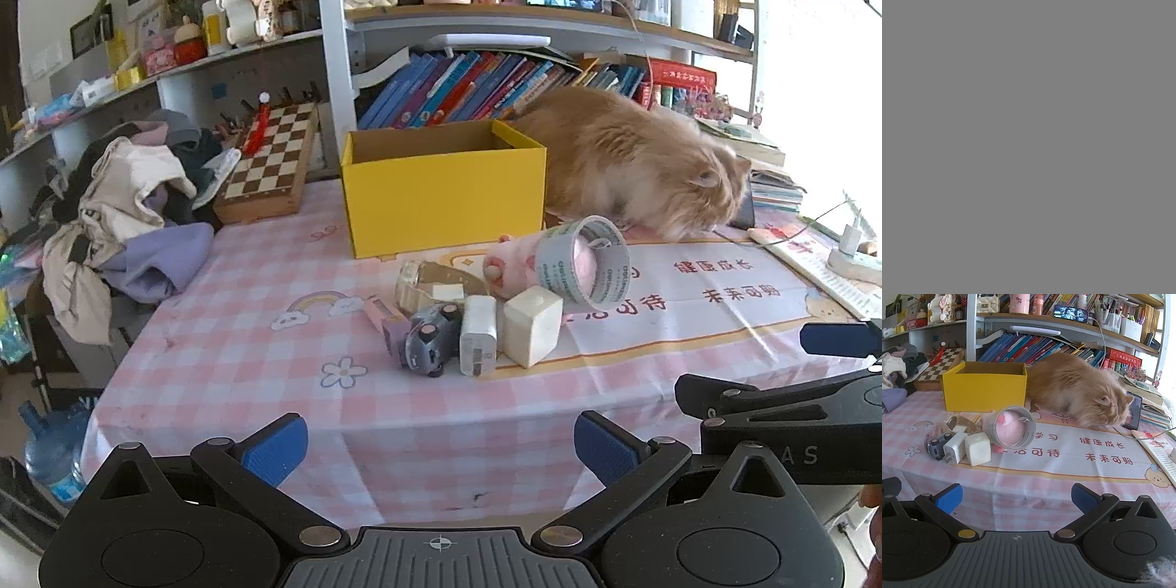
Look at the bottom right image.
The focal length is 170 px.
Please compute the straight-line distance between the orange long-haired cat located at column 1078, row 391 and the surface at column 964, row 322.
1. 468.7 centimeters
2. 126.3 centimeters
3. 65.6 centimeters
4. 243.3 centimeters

3.

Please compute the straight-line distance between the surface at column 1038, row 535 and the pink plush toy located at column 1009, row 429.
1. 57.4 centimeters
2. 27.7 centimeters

2.

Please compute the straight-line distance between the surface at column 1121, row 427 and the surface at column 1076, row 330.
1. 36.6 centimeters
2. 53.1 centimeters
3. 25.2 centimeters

2.

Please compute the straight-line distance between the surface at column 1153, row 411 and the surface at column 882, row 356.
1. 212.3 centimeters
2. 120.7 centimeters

2.

